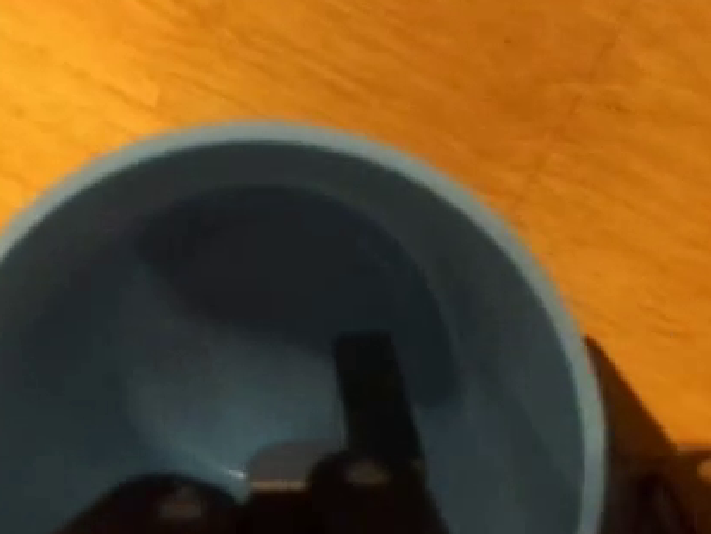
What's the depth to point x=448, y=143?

9.2 inches.

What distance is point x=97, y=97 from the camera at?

9.0 inches.

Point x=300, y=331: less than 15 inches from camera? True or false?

True.

